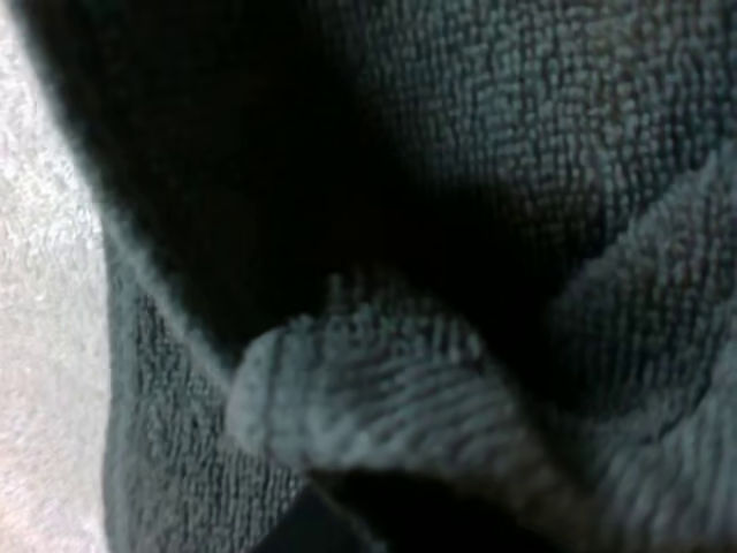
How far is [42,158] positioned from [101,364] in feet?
0.187

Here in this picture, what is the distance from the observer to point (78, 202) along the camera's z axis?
18.1 centimetres

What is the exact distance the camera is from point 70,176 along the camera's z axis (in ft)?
0.592

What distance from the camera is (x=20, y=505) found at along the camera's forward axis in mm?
247

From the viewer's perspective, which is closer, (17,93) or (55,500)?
(17,93)

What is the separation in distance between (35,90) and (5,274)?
0.062 meters

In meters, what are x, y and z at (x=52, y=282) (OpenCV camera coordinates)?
(-0.091, -0.001, 0.198)

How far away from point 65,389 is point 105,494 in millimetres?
33

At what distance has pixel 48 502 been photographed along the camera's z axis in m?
0.232

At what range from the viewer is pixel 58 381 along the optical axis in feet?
0.689

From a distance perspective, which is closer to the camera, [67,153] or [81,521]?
[67,153]

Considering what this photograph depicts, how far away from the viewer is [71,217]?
0.606ft

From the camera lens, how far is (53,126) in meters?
0.174

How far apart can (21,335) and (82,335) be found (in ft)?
0.116

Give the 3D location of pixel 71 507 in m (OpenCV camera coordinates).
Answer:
(-0.096, 0.069, 0.223)

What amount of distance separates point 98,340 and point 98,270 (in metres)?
0.020

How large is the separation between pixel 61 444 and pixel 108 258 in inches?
2.90

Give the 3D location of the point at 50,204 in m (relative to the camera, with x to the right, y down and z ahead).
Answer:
(-0.088, -0.022, 0.190)

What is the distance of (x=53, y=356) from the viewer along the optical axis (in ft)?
0.682

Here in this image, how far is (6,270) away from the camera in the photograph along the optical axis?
21.3cm
